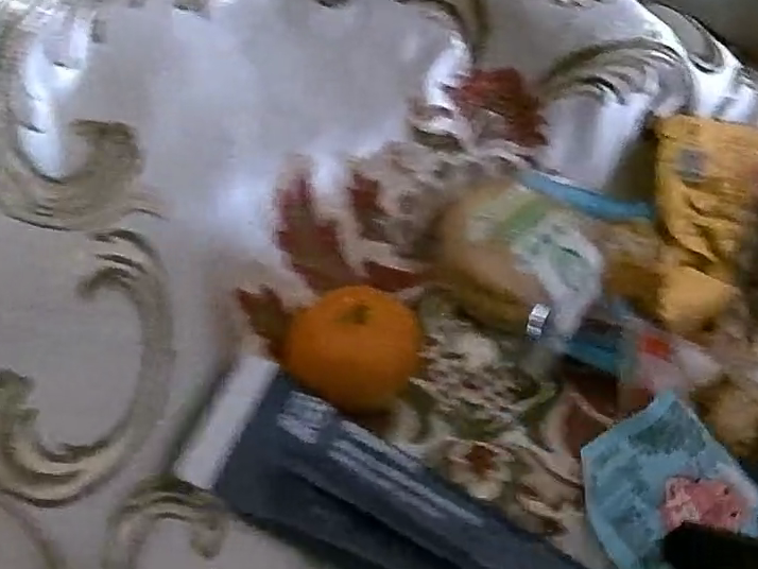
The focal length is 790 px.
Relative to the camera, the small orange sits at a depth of 8 in.
